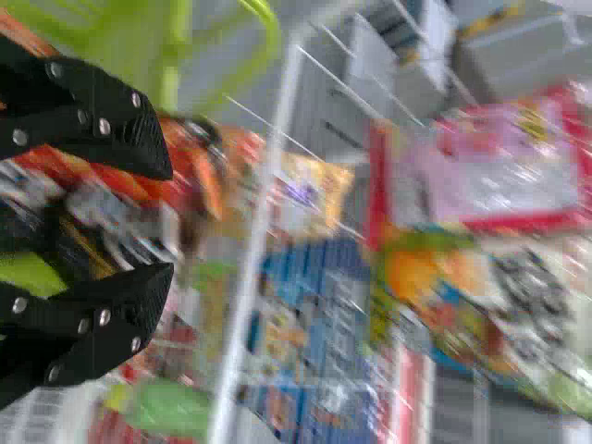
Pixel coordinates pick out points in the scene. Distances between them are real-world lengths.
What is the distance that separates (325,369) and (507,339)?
0.684ft

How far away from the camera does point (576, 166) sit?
0.350 meters

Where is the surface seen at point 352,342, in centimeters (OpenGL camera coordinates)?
(6.4, -15.0, -44.4)

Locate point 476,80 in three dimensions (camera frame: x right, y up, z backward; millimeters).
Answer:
(755, 600, -1546)

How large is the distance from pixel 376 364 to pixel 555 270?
219 millimetres

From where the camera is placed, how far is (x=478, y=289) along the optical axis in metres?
0.351

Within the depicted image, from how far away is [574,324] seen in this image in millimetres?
316

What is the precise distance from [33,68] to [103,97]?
2.2 cm

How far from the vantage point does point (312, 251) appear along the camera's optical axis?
0.497 m

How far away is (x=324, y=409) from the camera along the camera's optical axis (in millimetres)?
428

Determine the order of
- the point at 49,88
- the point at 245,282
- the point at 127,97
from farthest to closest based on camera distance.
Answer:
the point at 245,282, the point at 127,97, the point at 49,88

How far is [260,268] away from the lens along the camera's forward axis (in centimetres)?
52.4

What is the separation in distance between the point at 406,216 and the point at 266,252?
234 mm

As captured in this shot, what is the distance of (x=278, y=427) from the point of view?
44.0 cm

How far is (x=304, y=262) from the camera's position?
492 mm

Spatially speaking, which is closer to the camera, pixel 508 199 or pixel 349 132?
pixel 508 199

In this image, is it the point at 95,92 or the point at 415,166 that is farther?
the point at 415,166

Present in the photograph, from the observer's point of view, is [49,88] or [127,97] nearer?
[49,88]

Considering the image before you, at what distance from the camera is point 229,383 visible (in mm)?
274

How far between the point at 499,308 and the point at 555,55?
1569 millimetres

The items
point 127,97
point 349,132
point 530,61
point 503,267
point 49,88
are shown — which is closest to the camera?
point 49,88

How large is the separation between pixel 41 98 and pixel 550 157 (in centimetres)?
41.3

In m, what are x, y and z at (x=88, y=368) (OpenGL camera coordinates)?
(-0.067, -0.047, -0.114)
